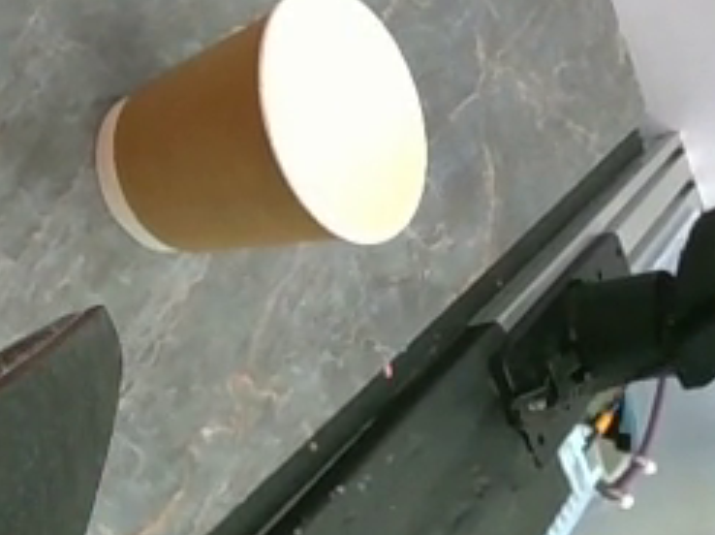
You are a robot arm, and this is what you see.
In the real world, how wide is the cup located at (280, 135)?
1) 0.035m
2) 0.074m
2) 0.074m
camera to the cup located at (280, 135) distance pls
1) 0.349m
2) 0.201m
1) 0.349m
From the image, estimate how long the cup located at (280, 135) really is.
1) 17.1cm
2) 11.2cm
2) 11.2cm
